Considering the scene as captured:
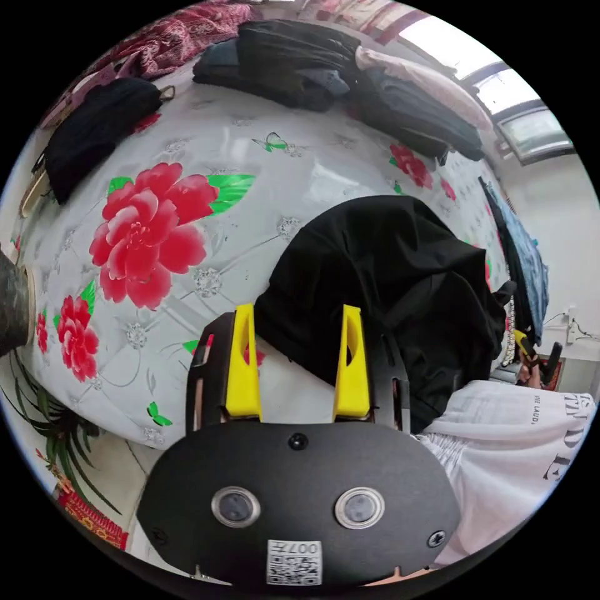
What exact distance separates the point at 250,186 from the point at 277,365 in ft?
0.694

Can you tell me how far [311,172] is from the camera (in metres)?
0.203

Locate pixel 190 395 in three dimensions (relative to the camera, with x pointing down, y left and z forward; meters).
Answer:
(0.040, 0.049, 0.062)

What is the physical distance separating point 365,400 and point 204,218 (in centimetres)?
21.5

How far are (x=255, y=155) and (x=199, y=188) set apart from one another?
0.088 m

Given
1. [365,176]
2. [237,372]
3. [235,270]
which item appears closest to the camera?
[237,372]

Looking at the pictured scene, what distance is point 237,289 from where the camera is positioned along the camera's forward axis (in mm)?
175

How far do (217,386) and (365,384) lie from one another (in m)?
0.065

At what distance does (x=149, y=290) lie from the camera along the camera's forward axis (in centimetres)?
14.7

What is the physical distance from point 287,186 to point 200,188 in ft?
0.352

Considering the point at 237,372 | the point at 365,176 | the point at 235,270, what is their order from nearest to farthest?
1. the point at 237,372
2. the point at 235,270
3. the point at 365,176

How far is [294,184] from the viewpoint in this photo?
0.195 m

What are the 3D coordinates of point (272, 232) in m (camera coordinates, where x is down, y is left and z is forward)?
(-0.082, 0.034, 0.186)

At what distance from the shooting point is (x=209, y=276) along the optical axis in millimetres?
167

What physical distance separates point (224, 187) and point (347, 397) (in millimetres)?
233

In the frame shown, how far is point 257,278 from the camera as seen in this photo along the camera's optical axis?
18.1 cm

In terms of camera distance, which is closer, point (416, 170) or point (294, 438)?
point (294, 438)

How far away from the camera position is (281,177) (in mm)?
190

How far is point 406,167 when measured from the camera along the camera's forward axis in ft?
0.865

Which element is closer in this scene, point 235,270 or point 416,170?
point 235,270

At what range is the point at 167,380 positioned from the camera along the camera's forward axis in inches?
5.84

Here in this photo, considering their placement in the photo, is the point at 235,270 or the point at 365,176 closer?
the point at 235,270

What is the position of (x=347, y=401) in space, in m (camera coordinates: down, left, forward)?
(0.039, -0.018, 0.063)
